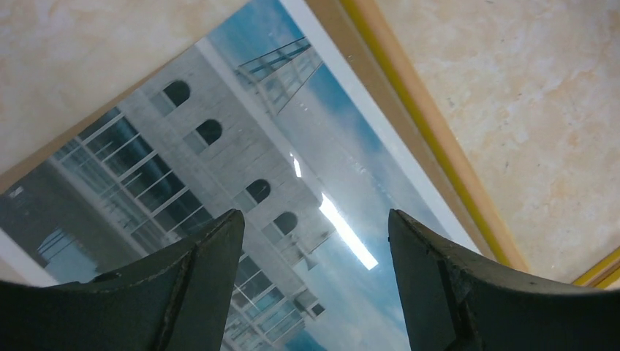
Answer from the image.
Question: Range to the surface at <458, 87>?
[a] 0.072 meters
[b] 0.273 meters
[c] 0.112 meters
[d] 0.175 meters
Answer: [b]

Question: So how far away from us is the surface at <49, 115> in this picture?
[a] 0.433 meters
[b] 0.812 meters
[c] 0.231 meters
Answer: [c]

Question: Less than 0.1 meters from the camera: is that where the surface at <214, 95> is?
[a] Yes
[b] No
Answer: [b]

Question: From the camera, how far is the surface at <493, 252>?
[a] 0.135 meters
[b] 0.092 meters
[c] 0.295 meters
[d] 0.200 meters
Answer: [c]

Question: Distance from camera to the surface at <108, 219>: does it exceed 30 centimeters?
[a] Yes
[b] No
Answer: [b]

